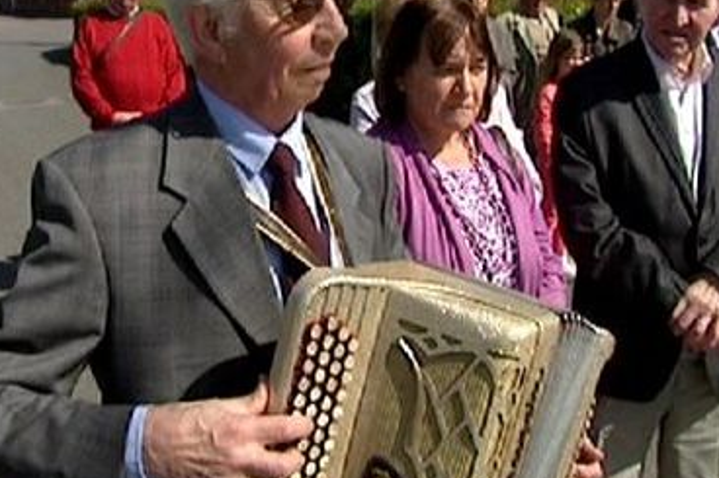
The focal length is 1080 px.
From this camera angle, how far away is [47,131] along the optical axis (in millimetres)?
14521

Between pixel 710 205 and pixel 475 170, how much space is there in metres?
0.62

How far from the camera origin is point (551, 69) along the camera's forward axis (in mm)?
6398

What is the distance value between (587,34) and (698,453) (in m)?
4.23

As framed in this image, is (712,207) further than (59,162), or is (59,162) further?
(712,207)

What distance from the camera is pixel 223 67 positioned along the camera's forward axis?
162 centimetres

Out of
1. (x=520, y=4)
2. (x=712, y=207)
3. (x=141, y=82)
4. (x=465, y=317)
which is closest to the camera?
(x=465, y=317)

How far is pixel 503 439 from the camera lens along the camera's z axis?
1.33m

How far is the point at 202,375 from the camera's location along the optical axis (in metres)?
1.55

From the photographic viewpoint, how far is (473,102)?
9.41 ft

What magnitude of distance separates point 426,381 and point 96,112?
4757mm

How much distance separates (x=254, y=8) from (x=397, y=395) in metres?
0.61

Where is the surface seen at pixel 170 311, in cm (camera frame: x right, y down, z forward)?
(-27, 10, 153)

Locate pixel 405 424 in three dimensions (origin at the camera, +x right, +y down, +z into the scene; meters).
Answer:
(0.06, 0.23, 1.33)

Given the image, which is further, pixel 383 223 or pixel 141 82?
pixel 141 82

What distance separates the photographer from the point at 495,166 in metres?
2.96

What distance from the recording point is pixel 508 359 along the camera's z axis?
1.30 meters

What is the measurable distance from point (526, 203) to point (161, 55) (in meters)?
3.40

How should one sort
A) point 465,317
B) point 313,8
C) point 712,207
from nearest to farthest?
point 465,317 < point 313,8 < point 712,207

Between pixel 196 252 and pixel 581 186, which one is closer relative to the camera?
pixel 196 252

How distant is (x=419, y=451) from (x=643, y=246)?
161 cm

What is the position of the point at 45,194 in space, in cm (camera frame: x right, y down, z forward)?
(-43, -6, 150)

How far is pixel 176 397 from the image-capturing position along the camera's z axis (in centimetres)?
155
